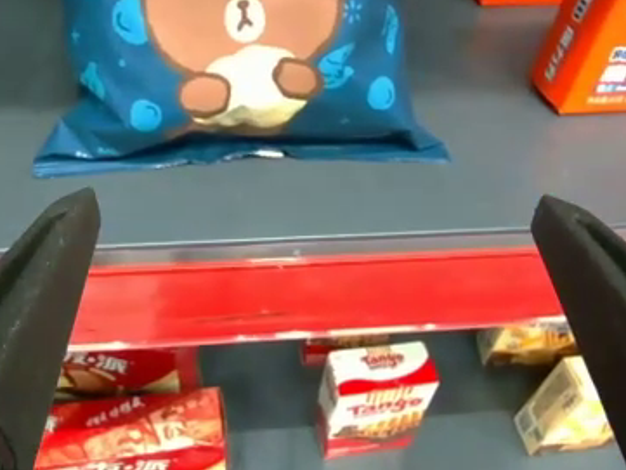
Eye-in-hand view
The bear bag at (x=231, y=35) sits 9.5 inches from the camera.
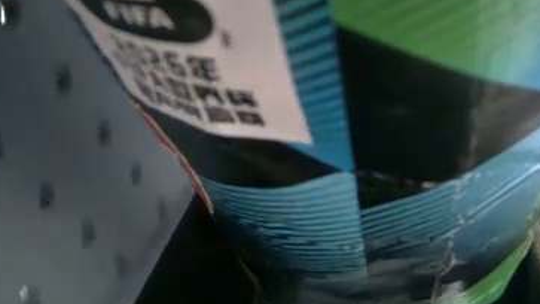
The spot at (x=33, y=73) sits 5.2 inches from the camera.
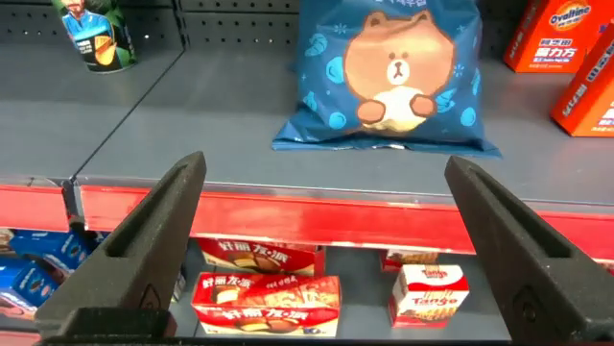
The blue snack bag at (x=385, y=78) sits 9.9 inches from the camera.
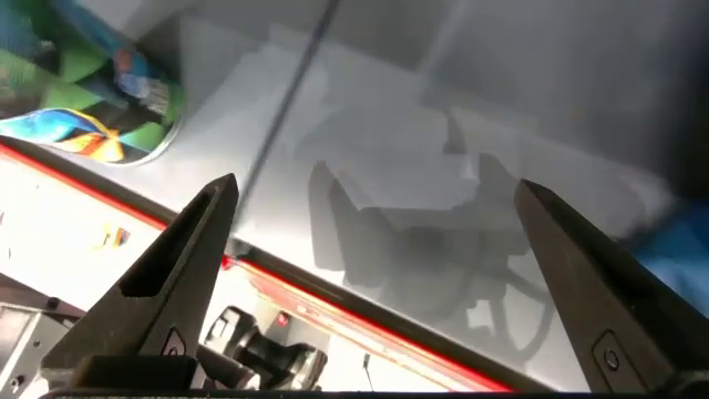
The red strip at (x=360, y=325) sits 7.4 inches from the camera.
